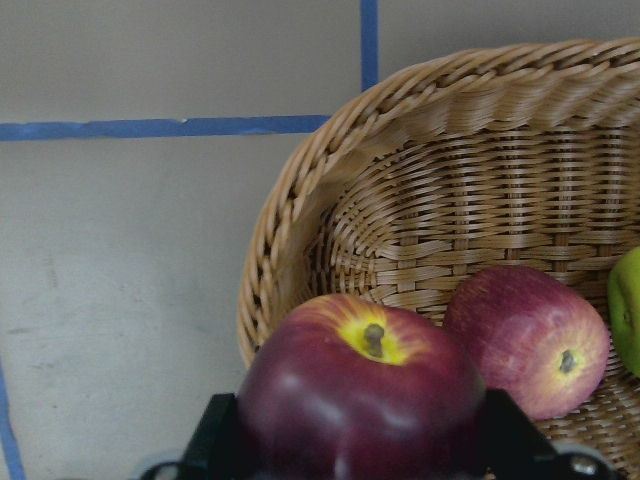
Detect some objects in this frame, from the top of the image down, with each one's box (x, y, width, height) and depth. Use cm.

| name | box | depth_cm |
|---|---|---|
| blue tape | [360, 0, 19, 91] | 26.0 |
| wicker basket | [237, 39, 403, 441] | 27.7 |
| blue tape | [0, 115, 329, 27] | 26.3 |
| blue tape | [0, 365, 26, 115] | 30.2 |

